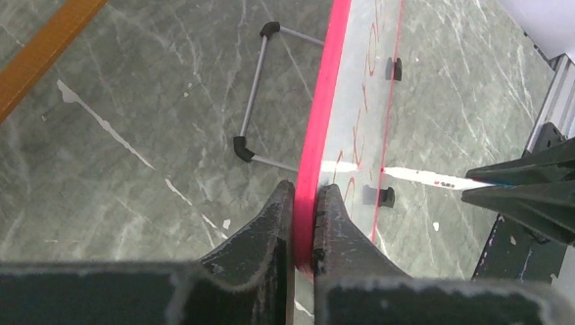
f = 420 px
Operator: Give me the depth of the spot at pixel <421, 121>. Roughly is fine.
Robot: 51 cm.
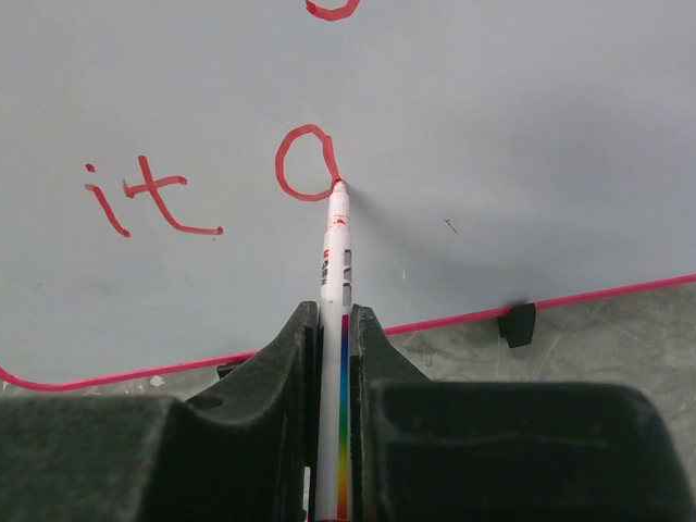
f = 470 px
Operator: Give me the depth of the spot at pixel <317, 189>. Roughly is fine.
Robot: 19 cm.
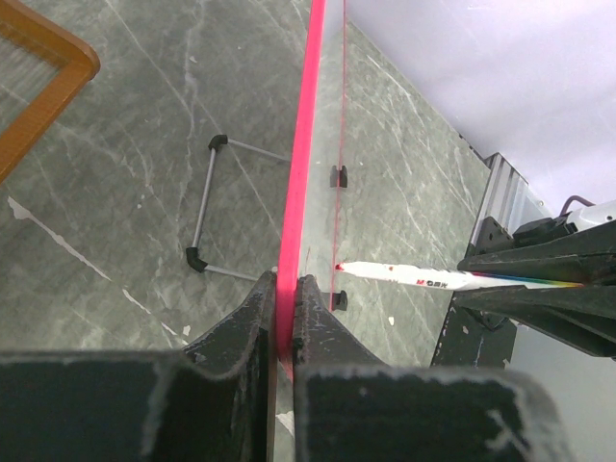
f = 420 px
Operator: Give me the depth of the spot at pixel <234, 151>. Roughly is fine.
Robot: 46 cm.
